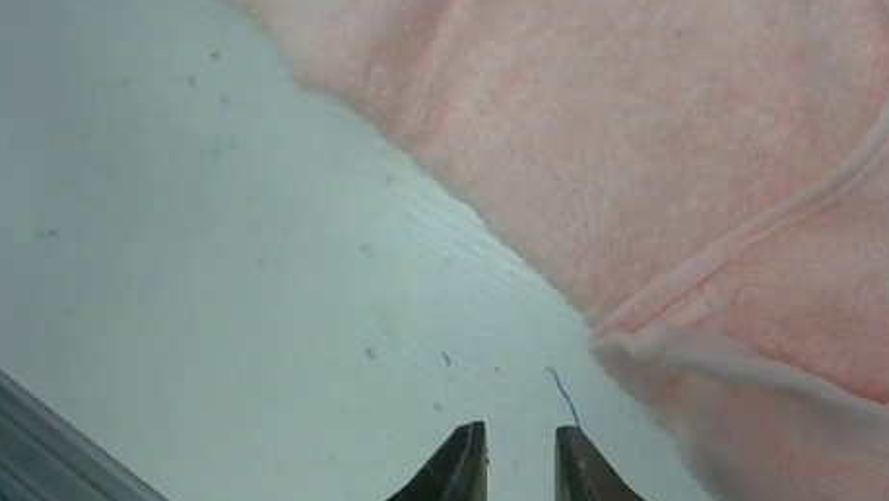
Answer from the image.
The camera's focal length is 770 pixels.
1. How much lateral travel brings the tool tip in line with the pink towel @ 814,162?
That's 7.3 cm to the right.
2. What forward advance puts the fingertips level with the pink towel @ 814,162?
That'd be 7.5 cm.
